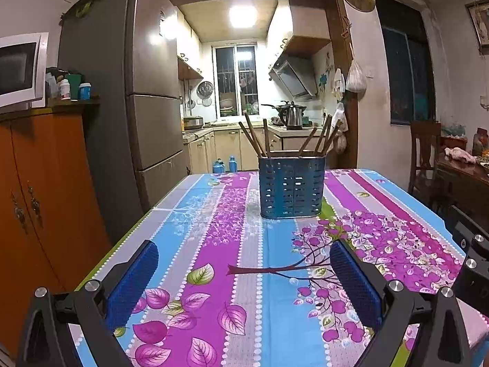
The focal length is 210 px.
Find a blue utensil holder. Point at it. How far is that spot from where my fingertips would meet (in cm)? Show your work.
Where the fingertips would meet: pixel (242, 233), depth ≈ 13.1 cm
Blue utensil holder: pixel (292, 182), depth ≈ 45.4 cm
Ahead = object depth - fingertip depth = 45.4 - 13.1 = 32.3 cm
Right of the fingertips ≈ 10.8 cm
Down from the fingertips ≈ -2.6 cm
Total distance = √(ahead² + right² + down²) = √(32.3² + 10.8² + (-2.6)²) = 34.2 cm
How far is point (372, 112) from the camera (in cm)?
144.5
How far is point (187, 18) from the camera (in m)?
2.156
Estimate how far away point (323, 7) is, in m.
1.427
